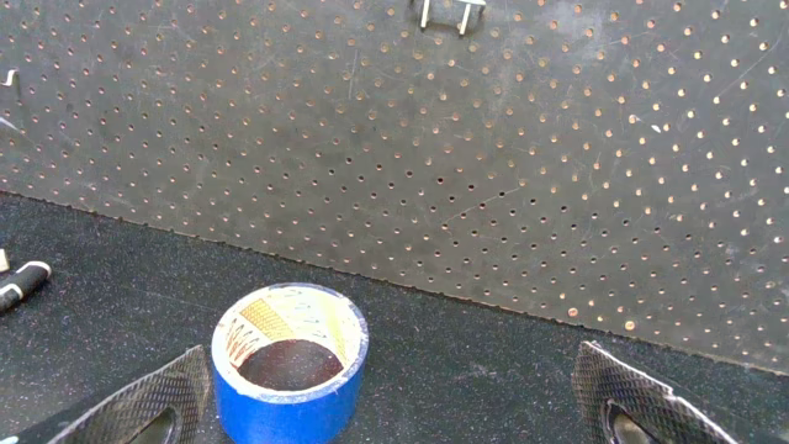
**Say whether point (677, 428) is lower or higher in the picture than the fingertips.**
lower

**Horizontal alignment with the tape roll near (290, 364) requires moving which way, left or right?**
left

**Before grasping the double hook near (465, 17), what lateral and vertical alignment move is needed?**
46 mm right, 69 mm up

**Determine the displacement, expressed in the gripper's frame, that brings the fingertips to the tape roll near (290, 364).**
73 mm left, 141 mm down, 124 mm forward

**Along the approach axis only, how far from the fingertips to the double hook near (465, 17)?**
about 244 mm

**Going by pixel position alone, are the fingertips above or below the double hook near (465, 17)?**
below

